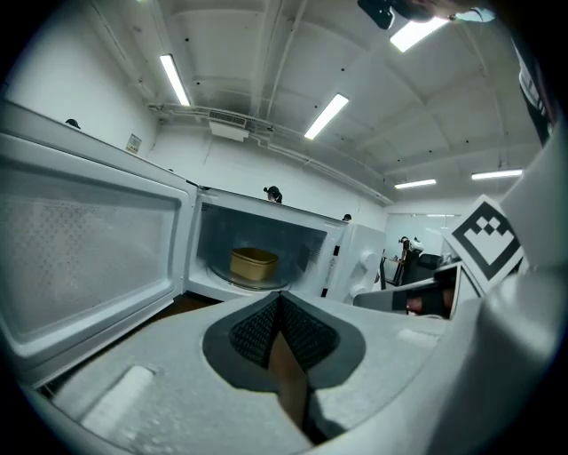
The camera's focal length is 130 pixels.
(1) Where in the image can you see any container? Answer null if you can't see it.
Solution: (253,265)
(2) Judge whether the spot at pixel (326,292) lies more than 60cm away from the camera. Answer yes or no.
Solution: no
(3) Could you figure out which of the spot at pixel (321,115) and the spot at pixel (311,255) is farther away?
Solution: The more distant is the spot at pixel (321,115).
